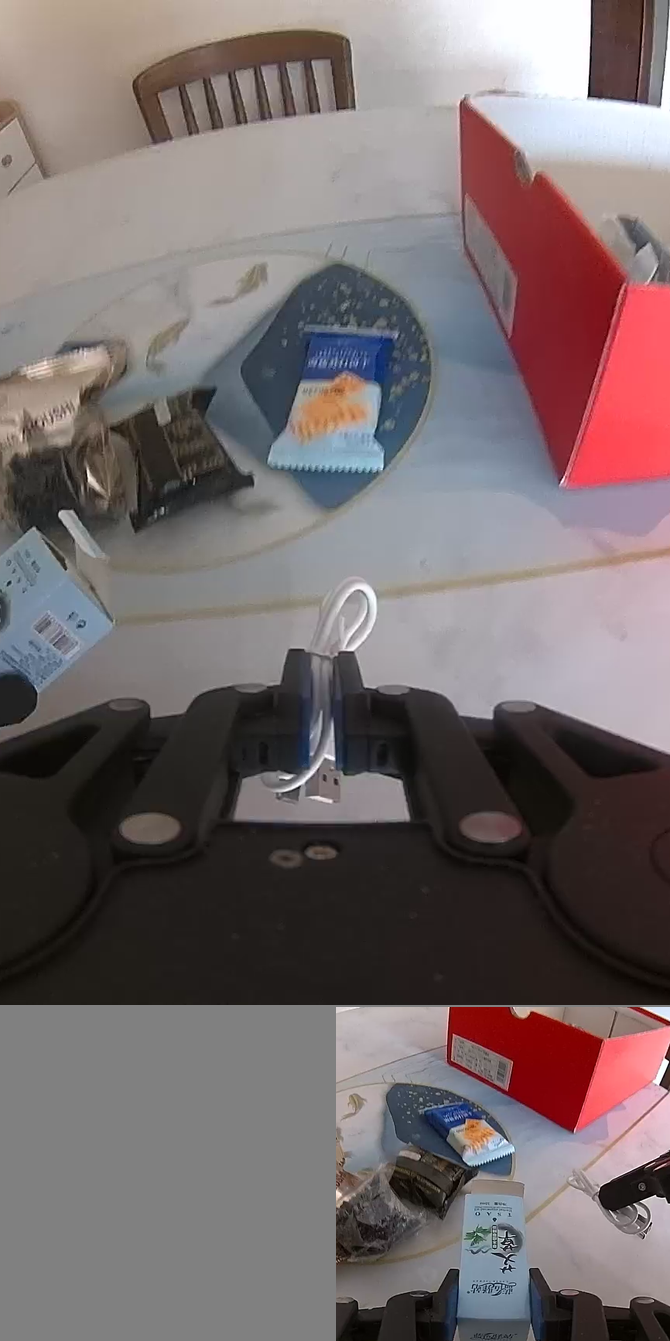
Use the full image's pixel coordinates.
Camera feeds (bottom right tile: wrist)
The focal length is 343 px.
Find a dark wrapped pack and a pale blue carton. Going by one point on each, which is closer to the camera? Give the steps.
Dark wrapped pack: pixel (428, 1178), depth: about 25.3 cm
Pale blue carton: pixel (493, 1256), depth: about 13.8 cm
Comparison: 13.8 < 25.3
Closer to the camera: pale blue carton
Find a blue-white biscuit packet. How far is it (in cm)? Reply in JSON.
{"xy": [472, 1130], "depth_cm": 31.6}
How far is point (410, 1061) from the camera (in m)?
0.45
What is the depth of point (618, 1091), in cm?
39.7
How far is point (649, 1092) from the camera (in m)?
0.49
